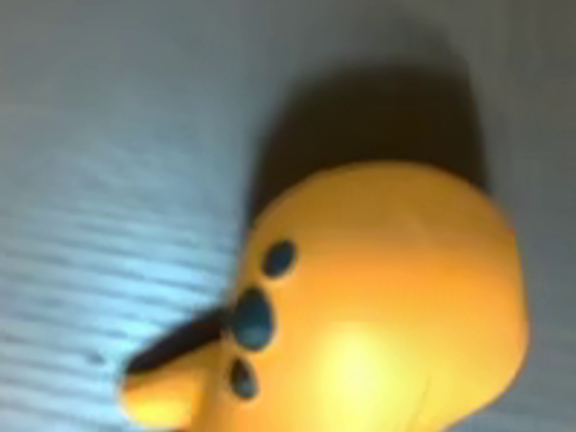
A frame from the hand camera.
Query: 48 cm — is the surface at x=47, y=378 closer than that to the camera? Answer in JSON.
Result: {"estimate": true}
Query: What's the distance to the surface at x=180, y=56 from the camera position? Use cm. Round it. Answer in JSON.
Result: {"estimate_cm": 23}
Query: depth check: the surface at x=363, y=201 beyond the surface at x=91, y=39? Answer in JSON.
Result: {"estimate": false}
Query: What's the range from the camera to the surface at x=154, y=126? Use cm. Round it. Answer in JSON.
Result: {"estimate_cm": 24}
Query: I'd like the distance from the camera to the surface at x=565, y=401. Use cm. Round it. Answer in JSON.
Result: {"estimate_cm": 27}
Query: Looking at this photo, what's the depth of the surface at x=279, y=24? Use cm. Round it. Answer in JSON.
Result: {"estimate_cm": 23}
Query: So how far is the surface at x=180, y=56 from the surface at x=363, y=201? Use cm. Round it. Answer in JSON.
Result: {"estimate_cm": 7}
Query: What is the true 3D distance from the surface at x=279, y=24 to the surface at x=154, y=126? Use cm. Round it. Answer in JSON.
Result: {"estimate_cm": 4}
